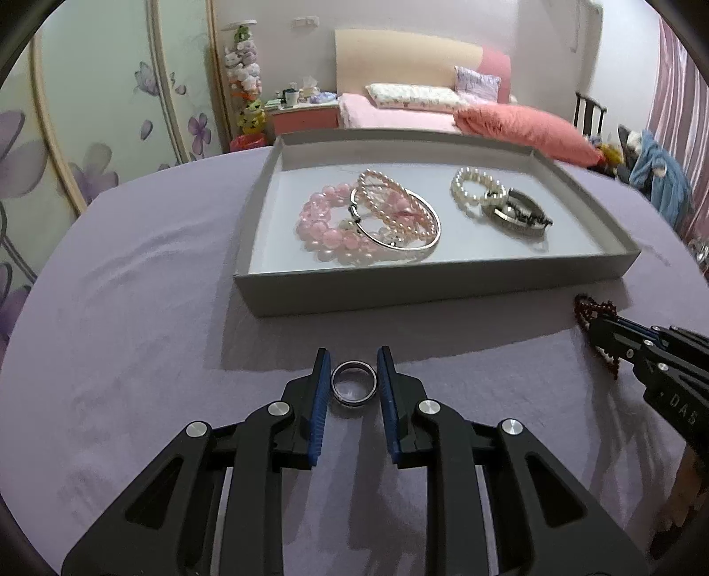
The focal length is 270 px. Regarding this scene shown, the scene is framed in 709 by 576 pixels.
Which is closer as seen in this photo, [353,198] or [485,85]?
[353,198]

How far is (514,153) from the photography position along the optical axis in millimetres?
280

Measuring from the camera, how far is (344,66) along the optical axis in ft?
4.90

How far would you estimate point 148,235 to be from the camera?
0.20m

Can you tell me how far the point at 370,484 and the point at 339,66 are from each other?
7.170 feet

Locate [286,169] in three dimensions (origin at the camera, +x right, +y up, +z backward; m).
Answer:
(-0.069, 0.122, -0.258)

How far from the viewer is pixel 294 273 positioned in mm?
121

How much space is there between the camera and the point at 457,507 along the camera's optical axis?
0.132 feet

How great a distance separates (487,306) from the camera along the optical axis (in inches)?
5.95

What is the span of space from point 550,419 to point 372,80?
7.188ft

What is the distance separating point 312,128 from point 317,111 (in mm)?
130

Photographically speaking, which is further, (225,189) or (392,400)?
(225,189)

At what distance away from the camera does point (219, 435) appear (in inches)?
2.67

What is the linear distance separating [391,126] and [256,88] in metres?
1.08

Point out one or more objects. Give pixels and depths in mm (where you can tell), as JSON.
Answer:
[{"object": "dark metal ring", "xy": [355, 382]}, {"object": "grey tray", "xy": [426, 288], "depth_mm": 140}, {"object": "white pearl bracelet", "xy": [474, 186]}, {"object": "wide silver cuff", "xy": [519, 217], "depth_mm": 199}, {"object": "dark red bead bracelet", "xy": [594, 310]}, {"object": "thin silver bangle", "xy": [432, 222]}]

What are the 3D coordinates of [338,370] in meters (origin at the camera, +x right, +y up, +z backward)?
(-0.007, -0.039, -0.124)

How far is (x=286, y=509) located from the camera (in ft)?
0.28

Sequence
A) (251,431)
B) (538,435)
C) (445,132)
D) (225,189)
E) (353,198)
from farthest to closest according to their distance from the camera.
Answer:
(445,132)
(225,189)
(353,198)
(538,435)
(251,431)
